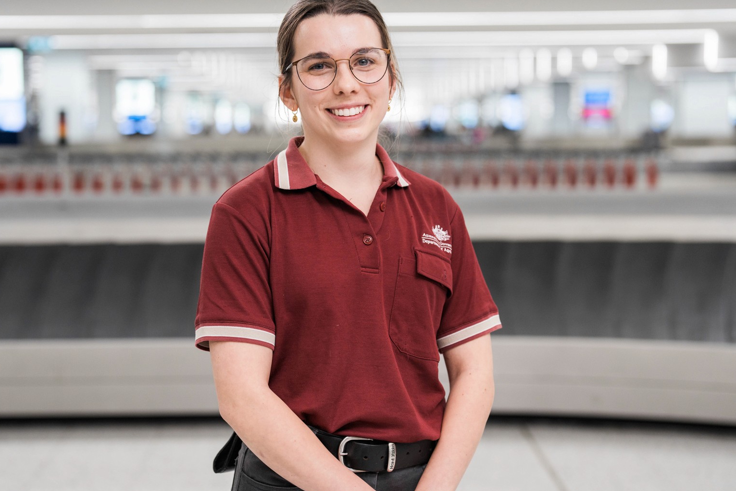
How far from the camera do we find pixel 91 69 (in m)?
28.9

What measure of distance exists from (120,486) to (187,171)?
4.76 m

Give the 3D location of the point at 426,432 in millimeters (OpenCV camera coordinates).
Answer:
(111, 354, 1574)

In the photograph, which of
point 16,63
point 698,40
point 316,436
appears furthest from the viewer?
point 698,40

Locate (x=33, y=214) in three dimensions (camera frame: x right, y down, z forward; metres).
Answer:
(-2.73, -0.25, 6.72)

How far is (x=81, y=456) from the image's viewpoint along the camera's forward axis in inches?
171

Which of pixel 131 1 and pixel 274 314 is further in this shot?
pixel 131 1

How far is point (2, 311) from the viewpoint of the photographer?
5033 millimetres

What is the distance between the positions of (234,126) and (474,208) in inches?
1993

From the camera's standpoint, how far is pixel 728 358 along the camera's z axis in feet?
15.4

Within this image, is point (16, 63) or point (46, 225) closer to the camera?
point (46, 225)

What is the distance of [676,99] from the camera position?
121ft

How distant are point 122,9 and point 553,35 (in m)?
7.76

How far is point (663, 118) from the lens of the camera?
45.8 meters

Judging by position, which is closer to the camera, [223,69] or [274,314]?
[274,314]

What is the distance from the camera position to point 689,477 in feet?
13.6

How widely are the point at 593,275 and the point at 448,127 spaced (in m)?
46.4

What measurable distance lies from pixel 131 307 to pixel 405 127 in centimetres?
341

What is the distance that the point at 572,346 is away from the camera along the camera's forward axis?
4.87 metres

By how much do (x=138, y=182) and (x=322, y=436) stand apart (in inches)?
277

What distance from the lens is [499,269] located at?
5371 millimetres

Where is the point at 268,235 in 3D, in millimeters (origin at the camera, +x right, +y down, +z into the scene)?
(-179, -17, 1490)

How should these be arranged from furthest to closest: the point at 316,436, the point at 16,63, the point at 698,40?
the point at 698,40, the point at 16,63, the point at 316,436
